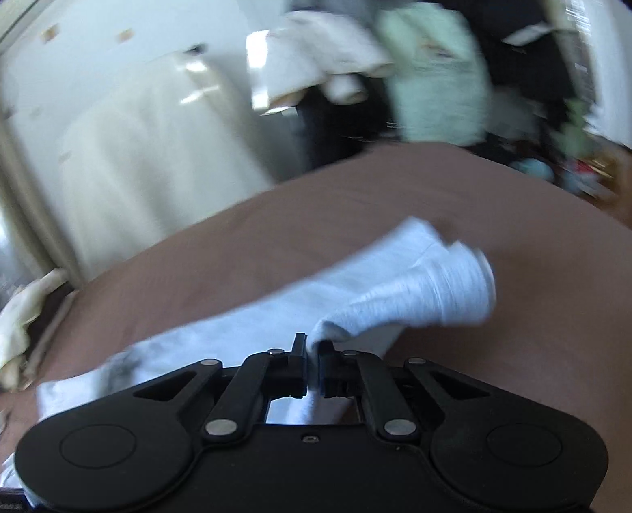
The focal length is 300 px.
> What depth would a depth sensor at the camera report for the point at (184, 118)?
It's about 881 mm away.
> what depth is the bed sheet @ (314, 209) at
Around 541 mm.
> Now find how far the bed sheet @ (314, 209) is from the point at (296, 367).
Best guess: 460 mm.
